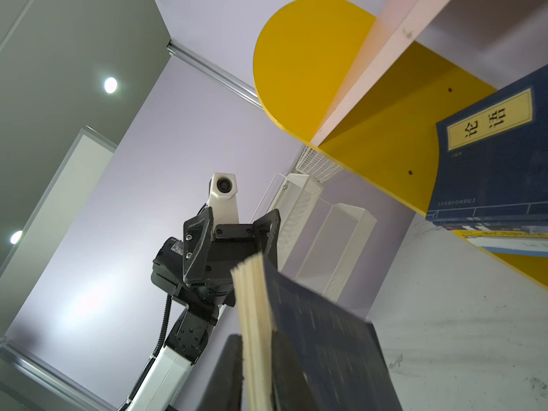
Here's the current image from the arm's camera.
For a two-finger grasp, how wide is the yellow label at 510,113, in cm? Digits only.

2.9

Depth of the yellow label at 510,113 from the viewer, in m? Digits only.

0.239

